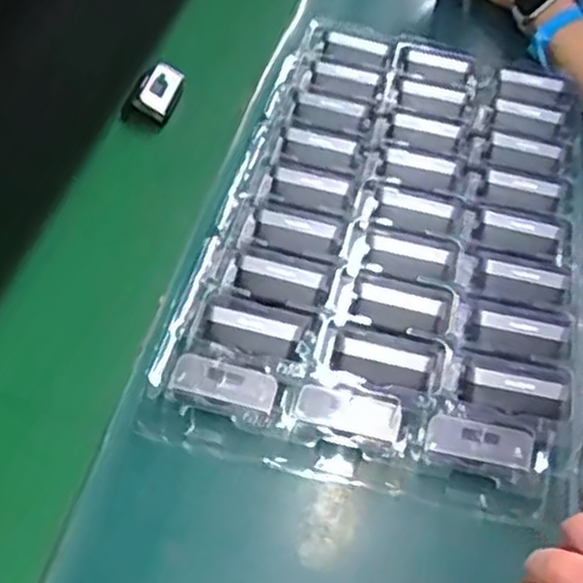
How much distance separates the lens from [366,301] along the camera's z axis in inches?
23.40

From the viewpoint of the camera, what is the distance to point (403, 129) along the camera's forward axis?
2.503 ft

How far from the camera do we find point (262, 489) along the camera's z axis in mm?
527

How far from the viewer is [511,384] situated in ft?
1.768

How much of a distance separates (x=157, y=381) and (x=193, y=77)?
3.180ft

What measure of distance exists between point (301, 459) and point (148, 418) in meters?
0.115

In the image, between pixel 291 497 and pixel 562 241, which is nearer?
pixel 291 497

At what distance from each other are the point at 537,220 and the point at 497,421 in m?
0.225

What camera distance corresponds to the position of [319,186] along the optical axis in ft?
2.217

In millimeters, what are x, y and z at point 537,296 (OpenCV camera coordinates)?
(194, 8, 617)

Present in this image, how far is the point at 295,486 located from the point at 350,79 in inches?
17.81

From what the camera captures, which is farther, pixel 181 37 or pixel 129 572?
pixel 181 37

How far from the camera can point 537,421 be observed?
0.530 meters

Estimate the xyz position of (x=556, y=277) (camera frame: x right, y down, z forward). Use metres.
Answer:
(0.210, -0.007, 0.622)

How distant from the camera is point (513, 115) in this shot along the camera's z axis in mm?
792

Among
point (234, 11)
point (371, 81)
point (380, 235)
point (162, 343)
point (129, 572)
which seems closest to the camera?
point (129, 572)

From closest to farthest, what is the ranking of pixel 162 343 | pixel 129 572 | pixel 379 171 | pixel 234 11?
pixel 129 572 → pixel 162 343 → pixel 379 171 → pixel 234 11

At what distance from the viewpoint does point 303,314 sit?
58.7cm

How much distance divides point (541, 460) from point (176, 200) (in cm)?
49.0

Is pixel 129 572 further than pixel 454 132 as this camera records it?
No

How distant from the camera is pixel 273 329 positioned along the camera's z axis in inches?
21.99

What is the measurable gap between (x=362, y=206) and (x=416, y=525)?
308 mm

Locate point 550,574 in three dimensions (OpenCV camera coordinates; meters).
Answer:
(0.121, 0.132, 0.341)
